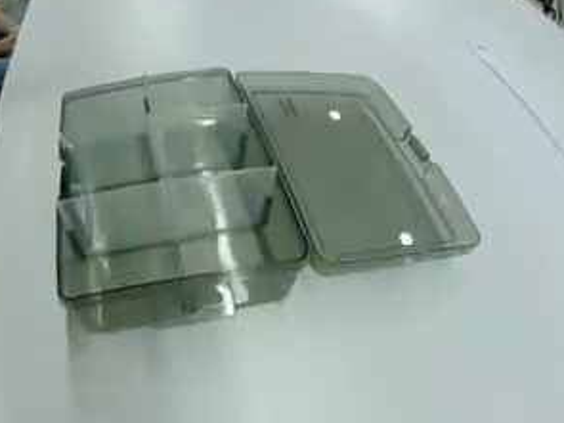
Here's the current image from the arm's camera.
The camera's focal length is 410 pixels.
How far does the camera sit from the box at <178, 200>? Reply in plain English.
It's 201mm away.
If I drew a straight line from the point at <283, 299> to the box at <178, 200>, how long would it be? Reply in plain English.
Estimated: 77mm.
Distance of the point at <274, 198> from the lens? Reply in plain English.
About 216mm.
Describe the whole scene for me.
A smoky grey, see-through plastic case lies open on a white surface. One half is split into compartments by clear dividers, and the flat lid is folded out to the right. The surface around the case is mostly bare.
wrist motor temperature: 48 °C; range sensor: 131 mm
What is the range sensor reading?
131 mm
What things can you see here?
An open, see-through grey plastic box with dividers and a hinged lid, on a white surface.
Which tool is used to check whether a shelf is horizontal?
A spirit level
